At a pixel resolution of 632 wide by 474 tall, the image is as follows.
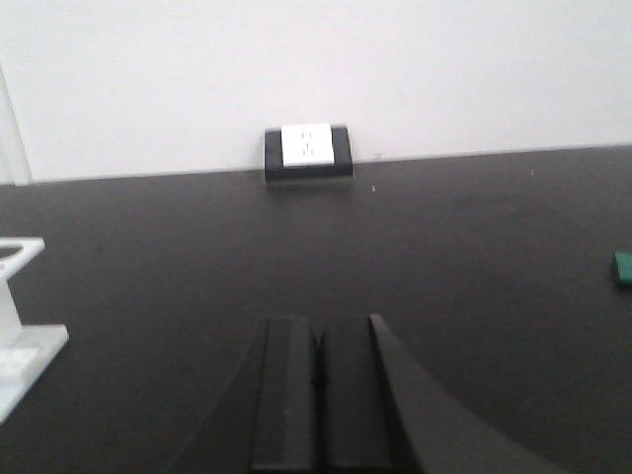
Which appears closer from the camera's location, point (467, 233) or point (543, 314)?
point (543, 314)

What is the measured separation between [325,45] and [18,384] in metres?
0.65

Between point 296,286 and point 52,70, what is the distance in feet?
1.98

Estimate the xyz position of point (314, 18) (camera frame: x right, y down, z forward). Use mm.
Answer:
(0, -332, 791)

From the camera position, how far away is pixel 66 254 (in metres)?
0.57

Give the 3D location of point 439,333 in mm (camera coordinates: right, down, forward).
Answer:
(103, 91, 404)

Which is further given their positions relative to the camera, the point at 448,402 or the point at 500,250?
the point at 500,250

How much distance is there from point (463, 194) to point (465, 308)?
10.98 inches

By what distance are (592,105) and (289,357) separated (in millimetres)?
965

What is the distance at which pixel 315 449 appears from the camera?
74 millimetres

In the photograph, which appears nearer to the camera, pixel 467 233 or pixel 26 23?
pixel 467 233

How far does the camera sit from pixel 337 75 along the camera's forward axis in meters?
0.83

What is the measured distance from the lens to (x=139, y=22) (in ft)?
2.55

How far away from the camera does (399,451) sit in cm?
7.3

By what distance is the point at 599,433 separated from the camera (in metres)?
0.31

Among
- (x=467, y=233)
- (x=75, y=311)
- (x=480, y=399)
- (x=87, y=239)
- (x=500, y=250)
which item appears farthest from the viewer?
(x=87, y=239)

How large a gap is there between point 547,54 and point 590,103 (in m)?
0.13

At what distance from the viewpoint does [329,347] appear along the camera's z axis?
0.335 feet

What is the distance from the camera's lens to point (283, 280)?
0.49 meters

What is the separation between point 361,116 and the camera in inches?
33.95

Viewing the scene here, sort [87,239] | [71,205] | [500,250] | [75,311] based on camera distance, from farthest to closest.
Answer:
[71,205] > [87,239] > [500,250] > [75,311]

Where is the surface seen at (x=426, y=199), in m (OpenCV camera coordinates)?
(0.152, -0.032, 0.663)

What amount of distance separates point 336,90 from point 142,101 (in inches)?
12.93
